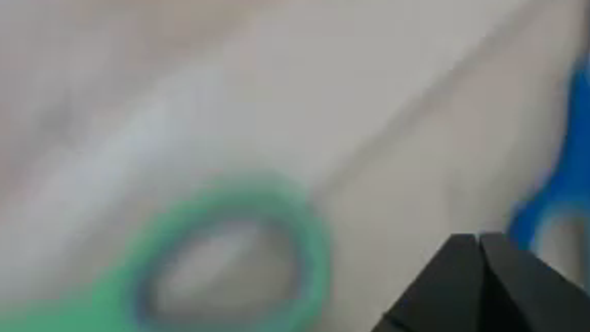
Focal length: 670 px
Q: How far off is the spot at pixel (271,238) from the green scissors at (152,318)? Round it.
A: 0.03 meters.
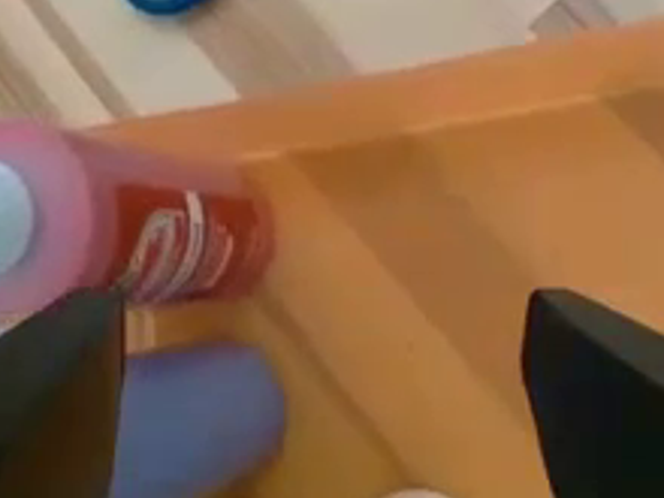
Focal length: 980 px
Q: How far off is the spot at pixel (173,348) from the red paint bottle at (79,239)? Round it.
A: 0.10 meters.
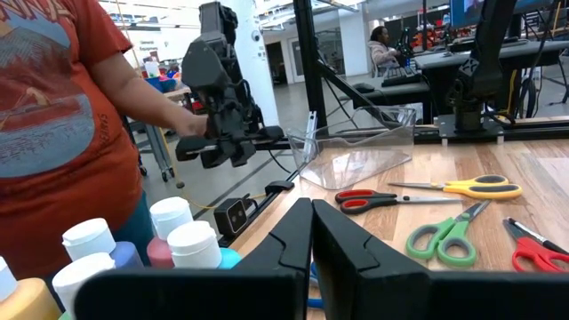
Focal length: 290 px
Q: How far off is the spot at pixel (324,99) from the spot at pixel (254,204)? Round it.
A: 0.41 meters.
